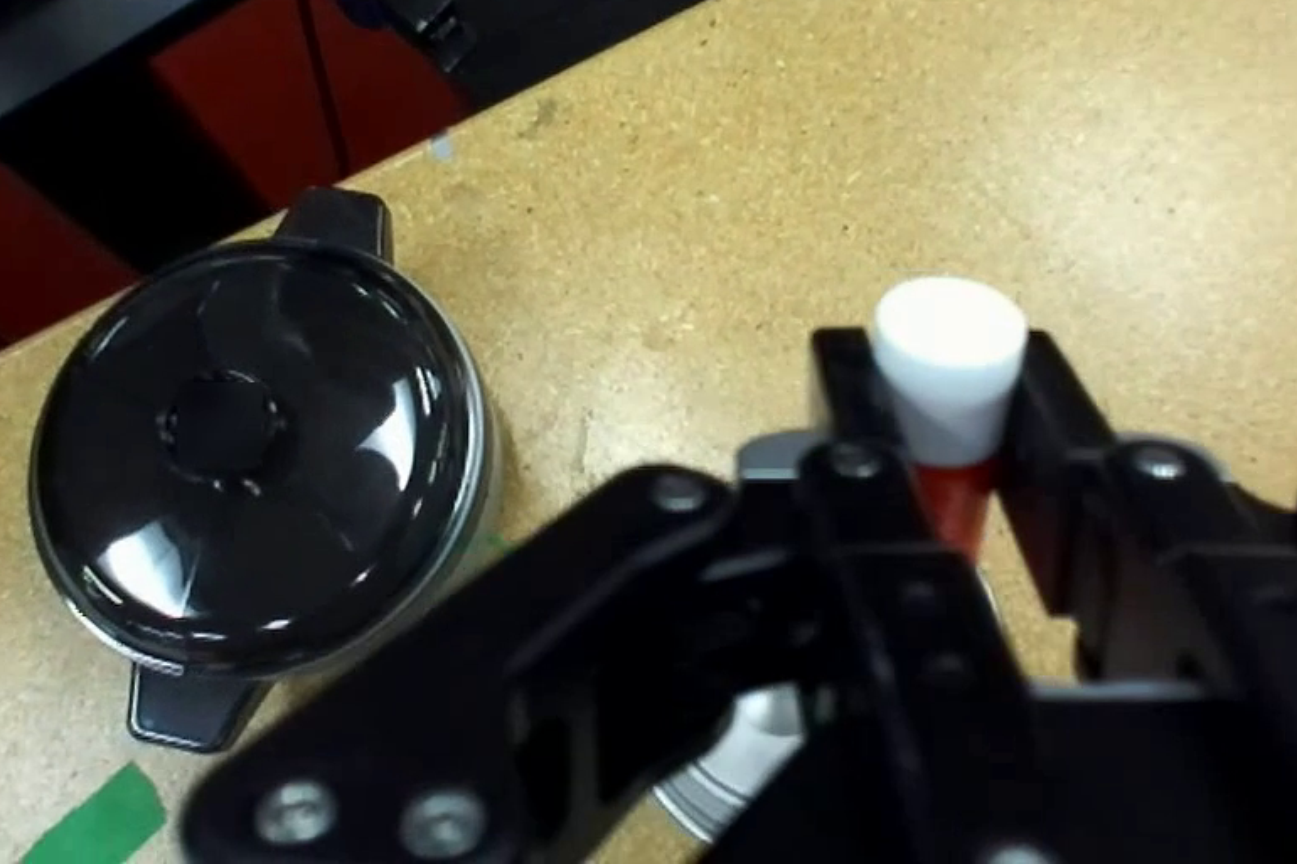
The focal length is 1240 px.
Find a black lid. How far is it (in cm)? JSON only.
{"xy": [258, 428], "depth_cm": 31.3}
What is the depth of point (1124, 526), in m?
0.12
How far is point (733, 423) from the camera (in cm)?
40.4
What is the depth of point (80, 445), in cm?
32.4
